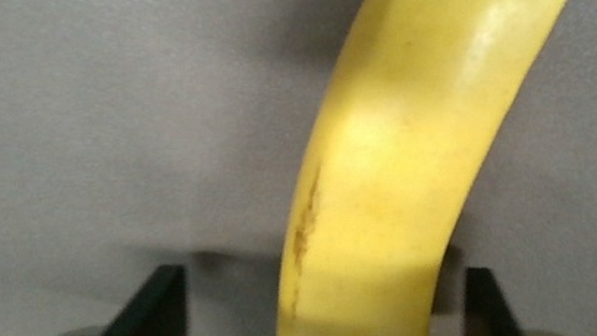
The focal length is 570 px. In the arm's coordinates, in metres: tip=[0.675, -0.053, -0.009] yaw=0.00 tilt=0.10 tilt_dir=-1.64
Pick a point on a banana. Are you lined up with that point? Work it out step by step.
Banana: at (436, 128)
Spot straight below the gripper: (323, 306)
Gap right in the picture ≈ 0.026 m
Gap up in the picture ≈ 0.064 m
Picture right, in the arm's axes = (cos(yaw), sin(yaw)) = (cos(0.00), sin(0.00)) = (1.000, 0.000)
Picture up, in the arm's axes = (-sin(yaw), cos(yaw)) = (0.000, 1.000)
Move = gap right × picture right + gap up × picture up = 0.026 × (1.000, 0.000) + 0.064 × (0.000, 1.000) = (0.026, 0.064) m
Target = tip + move = (0.675, -0.053) + (0.026, 0.064) = (0.701, 0.011) m
Length of the move = √(0.026² + 0.064²) = 0.069 m
Lined up (within 0.02 m)? 0.069 ≥ 0.02, so no
